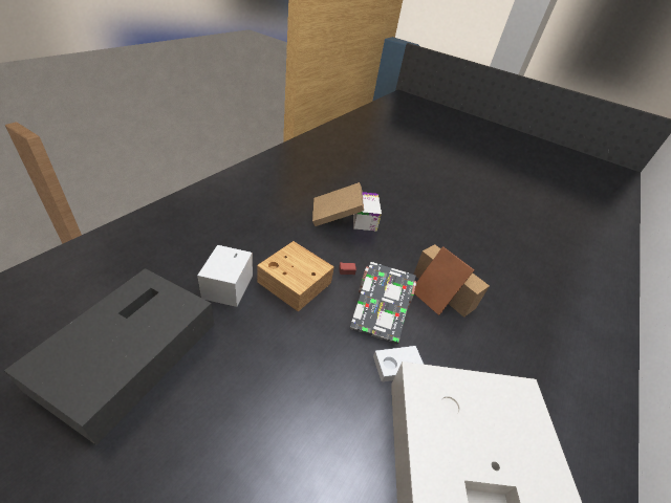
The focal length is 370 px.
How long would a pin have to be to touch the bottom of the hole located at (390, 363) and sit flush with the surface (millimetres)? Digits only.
10
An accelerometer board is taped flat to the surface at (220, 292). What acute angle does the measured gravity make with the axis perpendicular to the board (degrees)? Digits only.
90
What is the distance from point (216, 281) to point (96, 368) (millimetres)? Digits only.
200
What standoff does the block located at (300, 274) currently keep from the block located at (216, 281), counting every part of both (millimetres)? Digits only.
14
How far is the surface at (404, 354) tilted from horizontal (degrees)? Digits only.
0
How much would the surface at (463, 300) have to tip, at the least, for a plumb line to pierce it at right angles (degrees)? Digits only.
90
